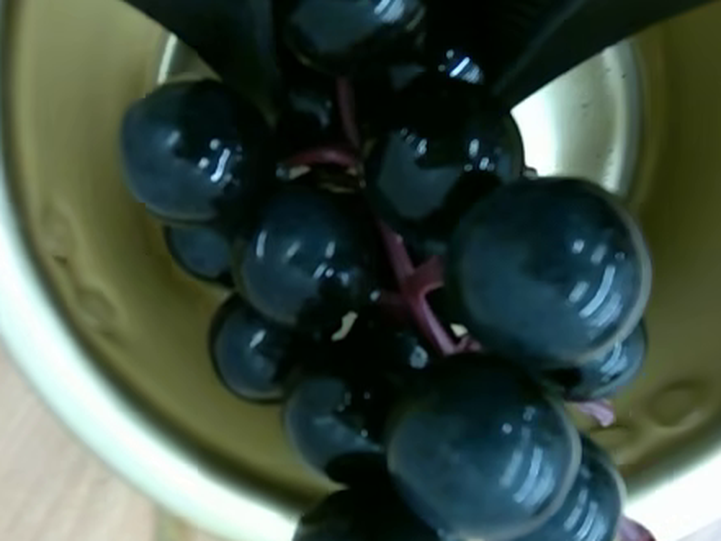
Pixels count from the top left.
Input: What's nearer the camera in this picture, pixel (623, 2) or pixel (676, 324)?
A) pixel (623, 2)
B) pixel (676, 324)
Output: A
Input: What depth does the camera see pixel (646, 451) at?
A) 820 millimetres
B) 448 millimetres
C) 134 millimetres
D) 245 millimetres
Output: C
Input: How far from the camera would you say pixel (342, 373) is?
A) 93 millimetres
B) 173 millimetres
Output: A
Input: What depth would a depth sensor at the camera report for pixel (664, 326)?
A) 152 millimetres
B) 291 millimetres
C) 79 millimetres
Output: A
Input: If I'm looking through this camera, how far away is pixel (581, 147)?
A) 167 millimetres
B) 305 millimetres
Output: A
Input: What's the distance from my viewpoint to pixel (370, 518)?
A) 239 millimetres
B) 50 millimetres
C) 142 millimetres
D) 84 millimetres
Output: D
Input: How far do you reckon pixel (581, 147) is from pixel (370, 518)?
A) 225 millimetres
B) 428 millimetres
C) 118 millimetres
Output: C
